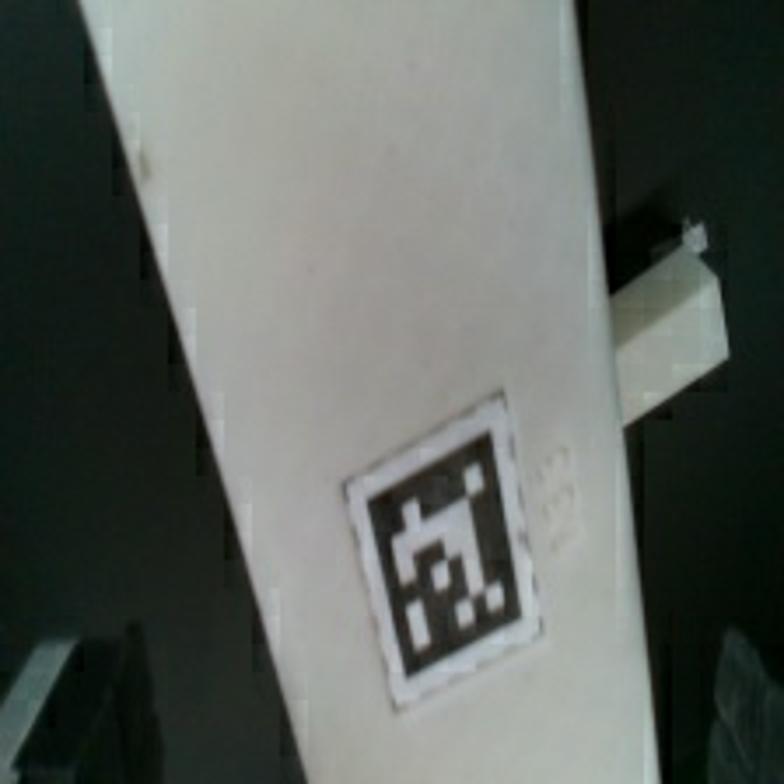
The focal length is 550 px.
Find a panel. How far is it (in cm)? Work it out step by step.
Location: (334, 316)
Edge pixels: (204, 410), (611, 365)
Apparent size = sqrt((611 - 204)**2 + (410 - 365)**2) = 409 px
Actual size ~ 6.0 cm
Depth = focal length * actual size / apparent size = 550 * 6.0 / 409 = 8.1 cm
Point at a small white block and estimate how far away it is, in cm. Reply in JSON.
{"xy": [666, 309], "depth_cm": 22.5}
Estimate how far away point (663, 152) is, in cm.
23.9
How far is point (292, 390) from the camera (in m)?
0.080
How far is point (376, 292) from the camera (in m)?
0.077
